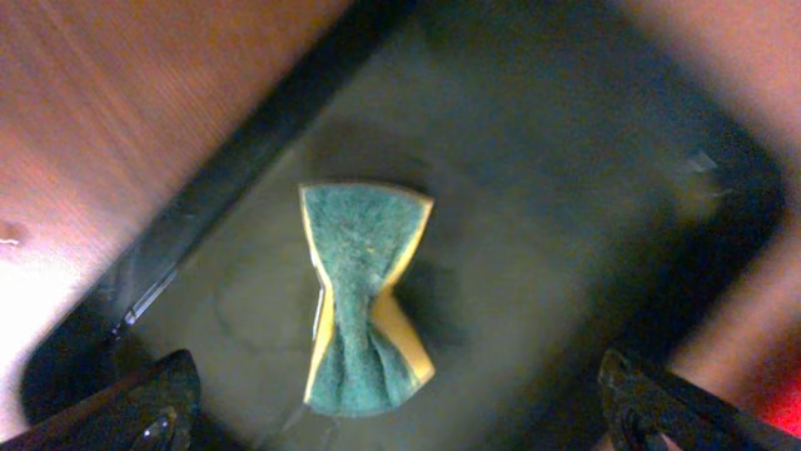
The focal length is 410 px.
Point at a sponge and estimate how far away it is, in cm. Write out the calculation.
Position in the image: (363, 301)
Edges: (366, 183), (366, 416)
Apparent size = 416 - 183 = 233 px
True size ≈ 9.2 cm
Distance from the camera = focal length × true size / apparent size = 410 × 9.2 / 233 = 16.2 cm
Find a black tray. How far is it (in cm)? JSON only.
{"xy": [563, 149], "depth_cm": 19.4}
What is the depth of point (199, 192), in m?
0.165
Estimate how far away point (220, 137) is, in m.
0.188
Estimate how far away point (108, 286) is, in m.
0.154
